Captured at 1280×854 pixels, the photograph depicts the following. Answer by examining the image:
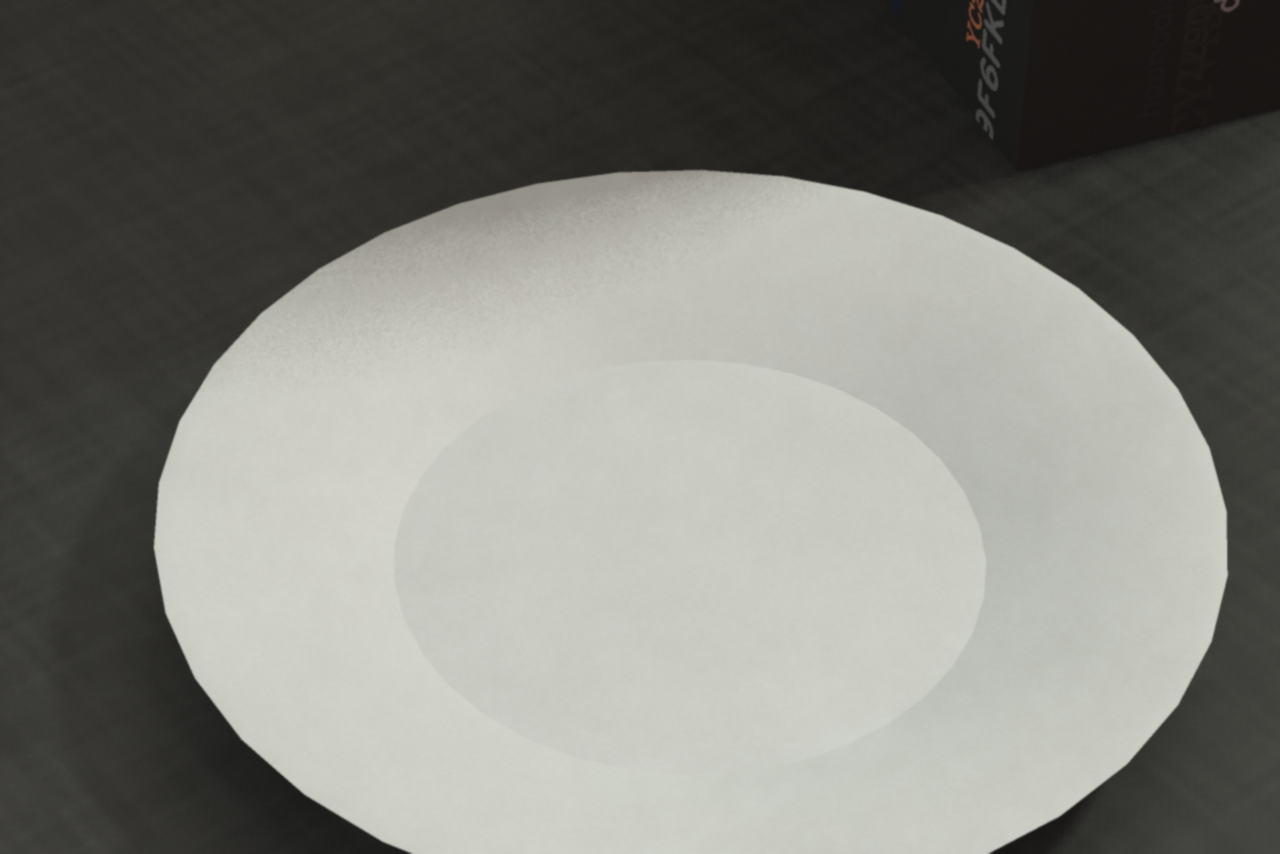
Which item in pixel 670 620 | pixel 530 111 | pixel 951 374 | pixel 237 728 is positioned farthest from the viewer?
pixel 530 111

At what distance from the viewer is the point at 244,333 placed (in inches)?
21.20

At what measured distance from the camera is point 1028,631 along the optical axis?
0.500 metres

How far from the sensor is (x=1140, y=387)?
53.1 cm

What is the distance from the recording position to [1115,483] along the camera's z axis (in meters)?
0.518

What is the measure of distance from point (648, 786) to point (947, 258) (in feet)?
0.400

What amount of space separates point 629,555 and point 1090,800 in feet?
0.270

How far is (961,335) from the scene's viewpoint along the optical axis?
546 millimetres

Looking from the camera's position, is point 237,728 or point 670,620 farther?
point 670,620

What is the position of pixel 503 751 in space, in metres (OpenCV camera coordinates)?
(-0.020, 0.047, 0.483)

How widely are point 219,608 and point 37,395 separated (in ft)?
0.248

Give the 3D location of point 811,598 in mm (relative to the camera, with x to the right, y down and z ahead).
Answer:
(26, 26, 511)

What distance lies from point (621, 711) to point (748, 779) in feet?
0.077

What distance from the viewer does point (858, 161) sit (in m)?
0.600

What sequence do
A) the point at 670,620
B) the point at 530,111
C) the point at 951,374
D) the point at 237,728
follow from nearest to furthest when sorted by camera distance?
the point at 237,728 → the point at 670,620 → the point at 951,374 → the point at 530,111

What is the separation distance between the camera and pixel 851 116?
0.610m

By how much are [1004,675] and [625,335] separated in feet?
0.321

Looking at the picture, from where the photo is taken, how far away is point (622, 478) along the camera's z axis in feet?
1.742

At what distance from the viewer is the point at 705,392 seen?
54.7cm

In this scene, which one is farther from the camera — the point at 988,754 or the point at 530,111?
the point at 530,111

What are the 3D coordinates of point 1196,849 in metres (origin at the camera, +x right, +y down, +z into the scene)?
(0.080, 0.061, 0.479)

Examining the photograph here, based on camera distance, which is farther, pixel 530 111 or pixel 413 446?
pixel 530 111
